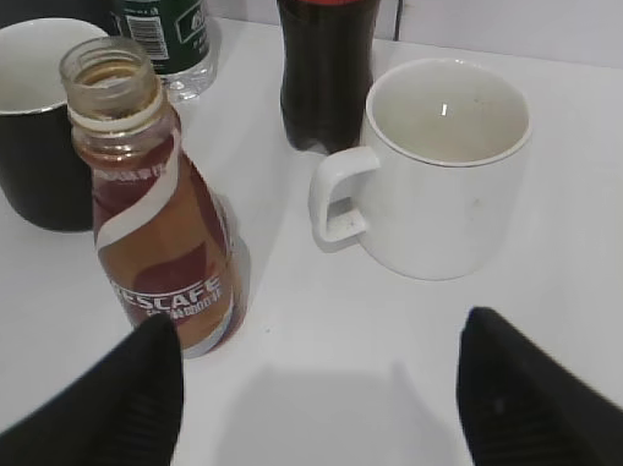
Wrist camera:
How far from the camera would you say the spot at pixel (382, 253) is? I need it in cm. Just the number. 30.6
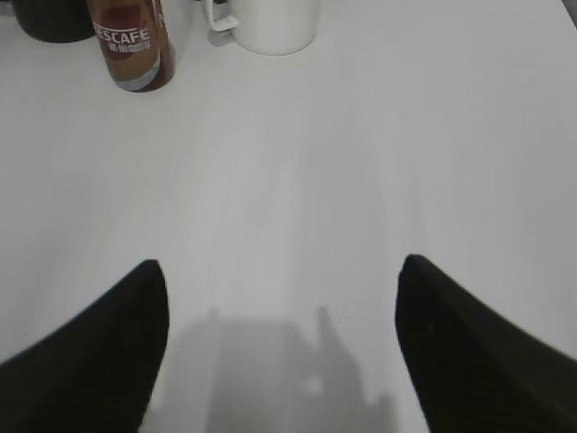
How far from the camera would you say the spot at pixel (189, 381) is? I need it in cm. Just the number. 26.5
